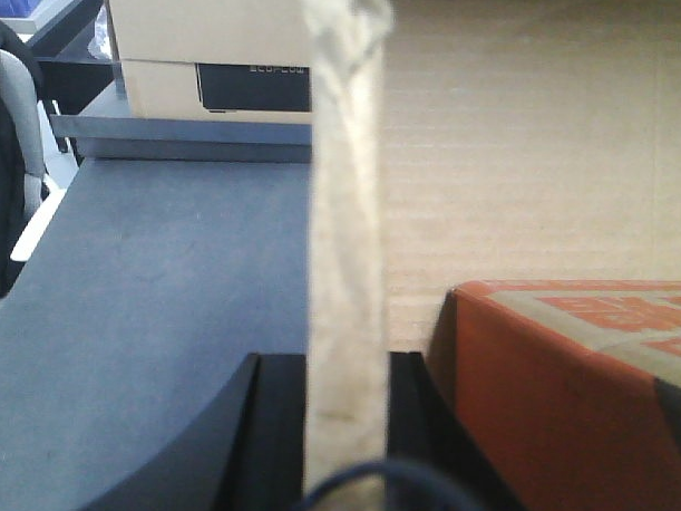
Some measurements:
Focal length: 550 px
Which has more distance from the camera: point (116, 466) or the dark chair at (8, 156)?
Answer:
the dark chair at (8, 156)
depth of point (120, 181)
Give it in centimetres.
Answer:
80.9 centimetres
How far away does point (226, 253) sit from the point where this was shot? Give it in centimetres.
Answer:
73.1 centimetres
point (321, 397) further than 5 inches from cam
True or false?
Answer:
false
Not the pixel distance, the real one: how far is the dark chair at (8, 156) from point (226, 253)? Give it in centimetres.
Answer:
54.8 centimetres
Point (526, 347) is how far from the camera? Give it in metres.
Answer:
0.184 metres
